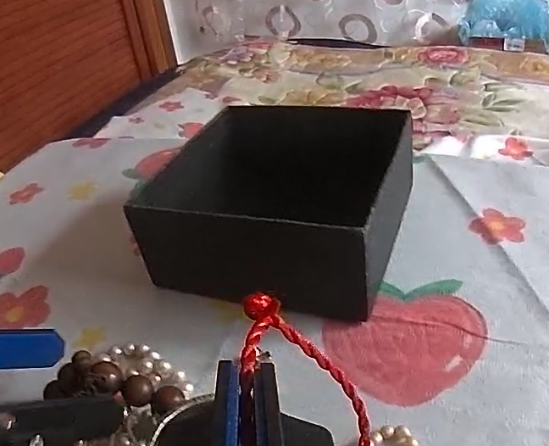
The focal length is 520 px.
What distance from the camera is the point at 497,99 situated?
1098 mm

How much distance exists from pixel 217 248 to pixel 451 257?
0.128 metres

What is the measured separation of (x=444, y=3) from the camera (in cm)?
188.9

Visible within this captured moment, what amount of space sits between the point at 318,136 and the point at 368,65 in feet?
3.610

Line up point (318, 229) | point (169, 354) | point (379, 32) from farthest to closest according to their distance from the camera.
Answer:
point (379, 32), point (169, 354), point (318, 229)

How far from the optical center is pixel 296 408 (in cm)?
21.4

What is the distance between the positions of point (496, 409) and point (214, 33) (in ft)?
7.692

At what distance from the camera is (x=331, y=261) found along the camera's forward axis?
0.232 metres

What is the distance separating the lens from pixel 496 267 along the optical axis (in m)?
0.265

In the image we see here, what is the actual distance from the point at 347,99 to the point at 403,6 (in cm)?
101.6

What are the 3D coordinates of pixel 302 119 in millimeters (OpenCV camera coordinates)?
(19, -67, 334)

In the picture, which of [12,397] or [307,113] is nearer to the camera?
[12,397]

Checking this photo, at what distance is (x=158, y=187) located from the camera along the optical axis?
0.289 metres

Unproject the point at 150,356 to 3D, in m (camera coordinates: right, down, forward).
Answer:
(-0.060, 0.065, 0.244)

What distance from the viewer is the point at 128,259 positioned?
322 millimetres

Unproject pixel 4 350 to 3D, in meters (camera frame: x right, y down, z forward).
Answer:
(-0.119, 0.056, 0.204)

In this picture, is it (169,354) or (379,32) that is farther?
(379,32)

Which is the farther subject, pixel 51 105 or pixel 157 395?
pixel 51 105

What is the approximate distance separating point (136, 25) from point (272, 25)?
3.183ft

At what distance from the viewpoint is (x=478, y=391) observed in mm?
205

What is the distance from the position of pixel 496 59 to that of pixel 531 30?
0.643m

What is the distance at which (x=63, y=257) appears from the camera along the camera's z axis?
337 mm

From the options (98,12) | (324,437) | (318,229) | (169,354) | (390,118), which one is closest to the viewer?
(324,437)
